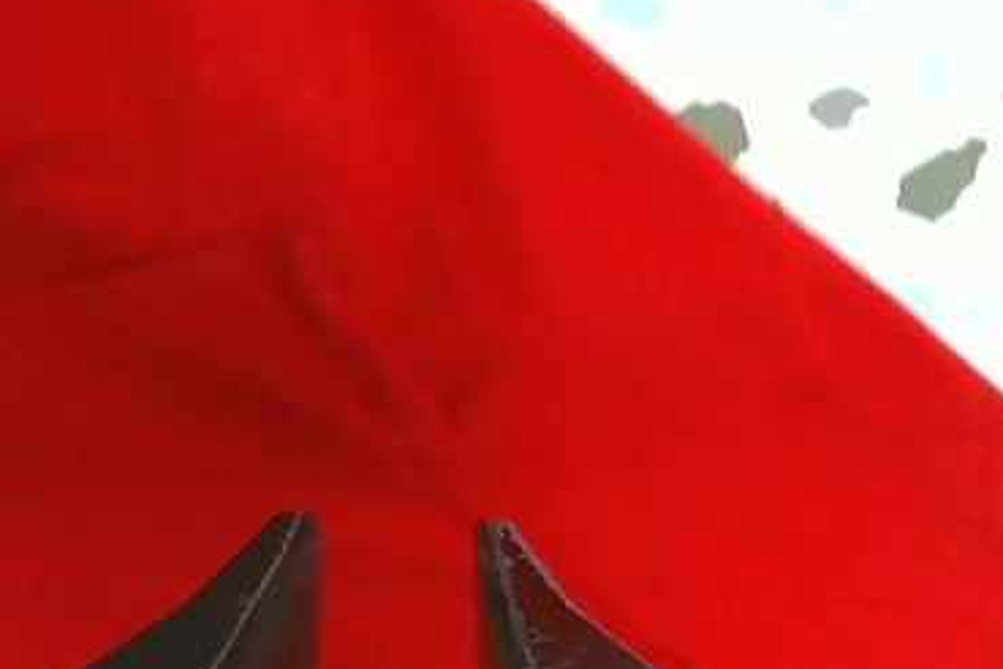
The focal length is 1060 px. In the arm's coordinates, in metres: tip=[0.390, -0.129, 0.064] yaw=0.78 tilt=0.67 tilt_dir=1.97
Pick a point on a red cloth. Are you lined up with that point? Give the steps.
Red cloth: at (112, 197)
Going straight down, the gripper lands at: (342, 465)
Offset right in the picture ≈ -0.035 m
Offset up in the picture ≈ 0.046 m
Picture right, in the arm's axes = (cos(yaw), sin(yaw)) = (cos(0.78), sin(0.78)) = (0.711, 0.703)
Picture up, in the arm's axes = (-sin(yaw), cos(yaw)) = (-0.703, 0.711)
Move = offset right * picture right + offset up * picture up = -0.035 * (0.711, 0.703) + 0.046 * (-0.703, 0.711) = (-0.057, 0.008) m
Target = tip + move = (0.390, -0.129) + (-0.057, 0.008) = (0.333, -0.121) m
Distance to move = sqrt((-0.057)^2 + 0.008^2) = 0.058 m
Lined up (within 0.02 m)? 0.058 >= 0.02, so no
